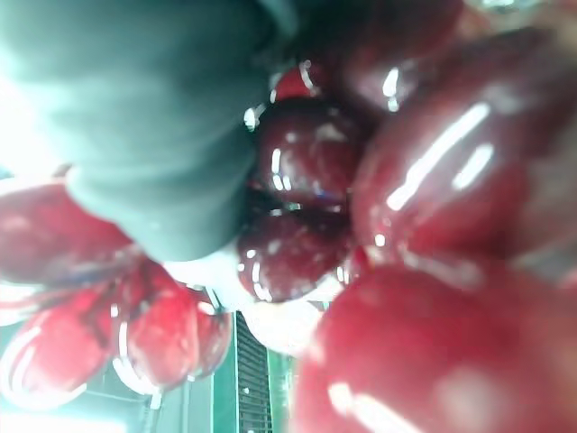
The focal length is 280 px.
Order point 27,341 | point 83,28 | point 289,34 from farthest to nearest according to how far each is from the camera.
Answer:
1. point 27,341
2. point 289,34
3. point 83,28

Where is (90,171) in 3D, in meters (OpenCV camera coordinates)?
(-0.042, -0.013, 0.065)

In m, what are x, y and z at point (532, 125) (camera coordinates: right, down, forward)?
(0.041, -0.017, 0.046)

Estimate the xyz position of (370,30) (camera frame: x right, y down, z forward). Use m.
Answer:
(0.021, -0.044, 0.062)

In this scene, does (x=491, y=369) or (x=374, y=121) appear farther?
(x=374, y=121)

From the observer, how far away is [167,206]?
2.85 inches

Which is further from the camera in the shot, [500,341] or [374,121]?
[374,121]

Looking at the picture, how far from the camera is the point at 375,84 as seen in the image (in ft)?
0.210

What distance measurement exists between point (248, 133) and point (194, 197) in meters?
0.021

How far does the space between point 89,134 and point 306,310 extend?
0.102m

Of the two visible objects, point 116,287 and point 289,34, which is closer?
point 289,34

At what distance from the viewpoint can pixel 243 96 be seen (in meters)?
0.065

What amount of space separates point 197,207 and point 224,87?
0.029 metres

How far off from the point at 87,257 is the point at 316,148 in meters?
0.078

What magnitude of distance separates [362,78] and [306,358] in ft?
0.209

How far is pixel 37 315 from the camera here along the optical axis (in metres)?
0.099

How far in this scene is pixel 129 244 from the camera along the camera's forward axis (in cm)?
9.9

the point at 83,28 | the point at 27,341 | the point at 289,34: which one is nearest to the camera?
the point at 83,28

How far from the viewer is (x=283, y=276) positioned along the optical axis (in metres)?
0.080

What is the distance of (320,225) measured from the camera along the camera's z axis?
0.079 m

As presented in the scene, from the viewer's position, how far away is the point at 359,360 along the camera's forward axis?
2.18 inches

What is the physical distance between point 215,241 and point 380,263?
0.155 feet

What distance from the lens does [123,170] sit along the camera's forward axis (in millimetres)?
65
